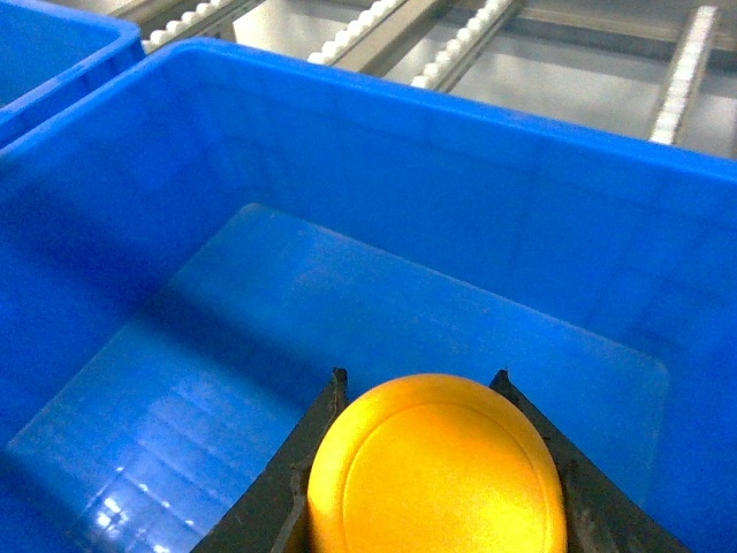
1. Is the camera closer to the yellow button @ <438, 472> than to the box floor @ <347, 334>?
yes
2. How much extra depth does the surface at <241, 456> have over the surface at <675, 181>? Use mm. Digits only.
93
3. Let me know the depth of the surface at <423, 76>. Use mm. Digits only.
577
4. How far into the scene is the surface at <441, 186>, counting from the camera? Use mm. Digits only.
305
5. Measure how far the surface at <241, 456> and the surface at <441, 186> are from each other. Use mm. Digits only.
228
